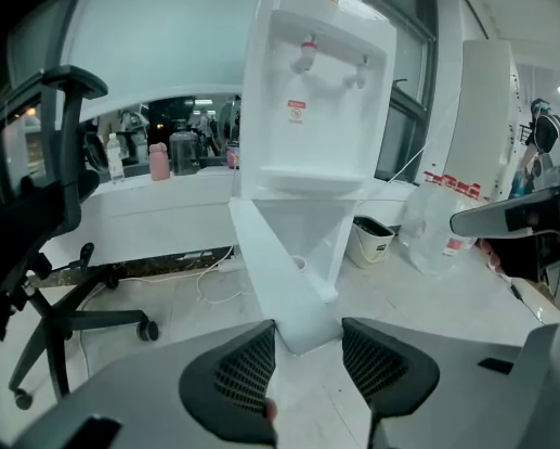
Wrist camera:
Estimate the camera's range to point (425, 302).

About 48.7cm from the camera.

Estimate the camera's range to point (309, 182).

About 29.2cm from the camera.

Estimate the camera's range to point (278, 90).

About 25.2cm from the camera.

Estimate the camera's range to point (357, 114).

About 29.4cm from the camera.

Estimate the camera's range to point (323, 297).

About 50.1cm from the camera.

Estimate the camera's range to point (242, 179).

About 28.5cm from the camera.

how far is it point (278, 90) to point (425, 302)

It's about 87.0cm.

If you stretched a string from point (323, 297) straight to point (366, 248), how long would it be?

About 31.8cm apart.

